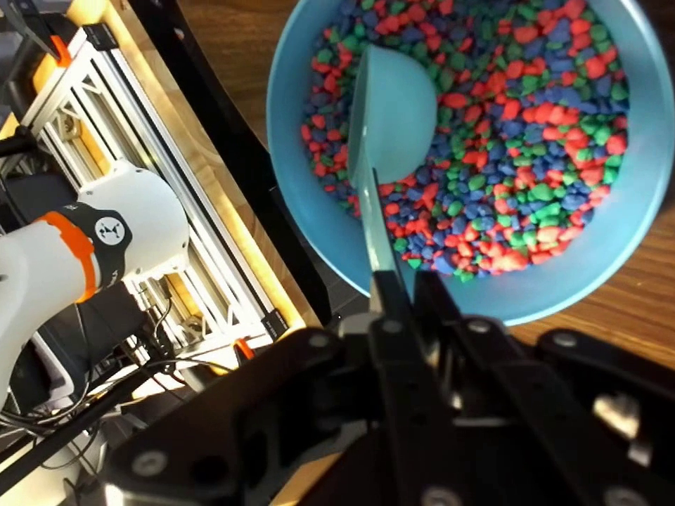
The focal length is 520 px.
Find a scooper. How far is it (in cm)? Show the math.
Pixel: (393, 106)
Endpoints: (350, 154), (418, 165)
Size in pixels = sqrt((418 - 350)^2 + (165 - 154)^2) = 69 px
True size ≈ 3.1 cm
Depth = focal length * true size / size in pixels = 520 * 3.1 / 69 = 23.4 cm
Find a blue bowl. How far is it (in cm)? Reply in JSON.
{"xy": [518, 297], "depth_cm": 23.3}
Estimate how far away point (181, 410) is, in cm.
9.8
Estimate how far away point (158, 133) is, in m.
0.745
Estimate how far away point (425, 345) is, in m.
0.154
